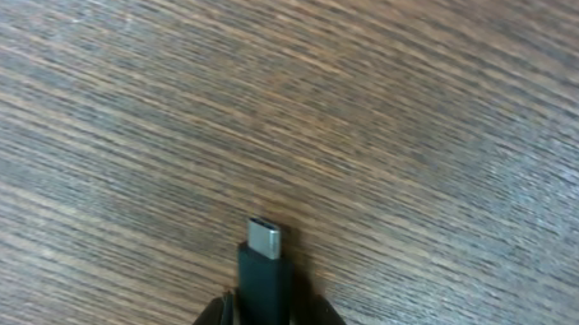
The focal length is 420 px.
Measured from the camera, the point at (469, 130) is 8 centimetres away.
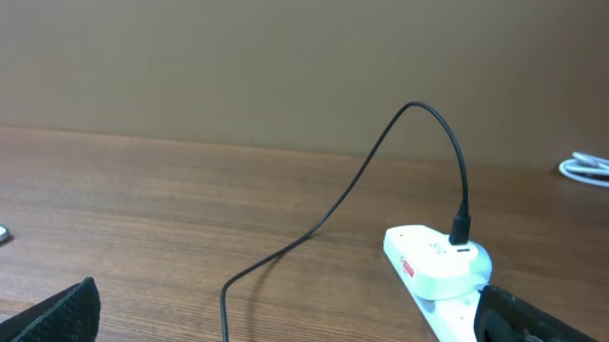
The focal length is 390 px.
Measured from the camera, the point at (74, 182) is 51 centimetres away.
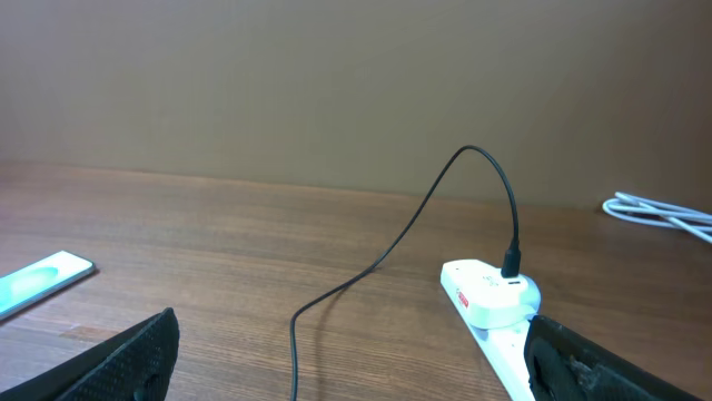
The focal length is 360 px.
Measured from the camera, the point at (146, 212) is 55 centimetres away.
